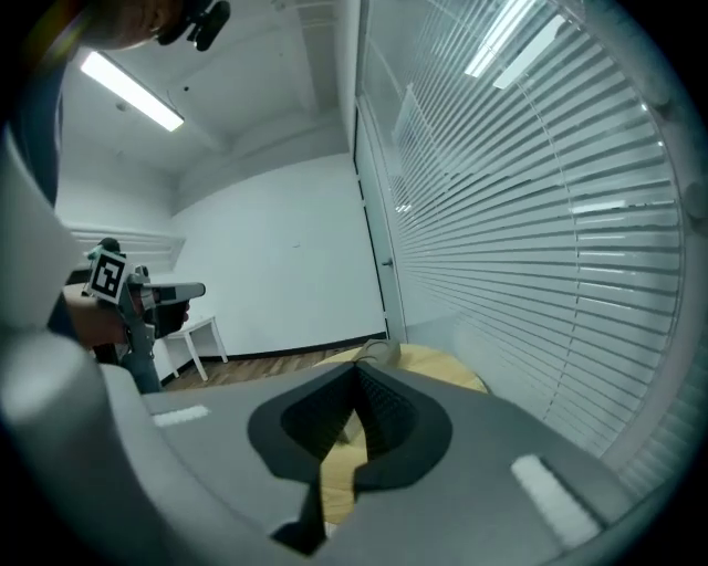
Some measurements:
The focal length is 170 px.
<question>Less than 1000 millimetres from the camera: is that where the spot at [313, 344] is? Reply YES or NO.</question>
<answer>NO.</answer>
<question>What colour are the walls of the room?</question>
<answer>White</answer>
<question>I want the one farther from the camera, the spot at [393, 202] or the spot at [330, 219].</question>
<answer>The spot at [330, 219].</answer>
<question>So how far away from us is the spot at [326, 314] in this picture? Roughly is fine. Write numbers in words.</question>
<answer>Two thousand forty-six millimetres.</answer>
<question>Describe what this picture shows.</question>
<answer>A fisheye view past a gripper's dark jaws shows a round yellowish surface in a white room with window blinds, while a person at the left holds another gripper-like device with a square black-and-white marker.</answer>
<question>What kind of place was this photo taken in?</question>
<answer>An indoor room, like an office</answer>
<question>Going by depth from the camera, is the point near [376, 353] the nearer one relative to the spot at [417, 227]? Reply YES or NO.</question>
<answer>YES.</answer>
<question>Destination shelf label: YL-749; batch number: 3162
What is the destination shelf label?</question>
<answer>The destination shelf label is YL-749.</answer>
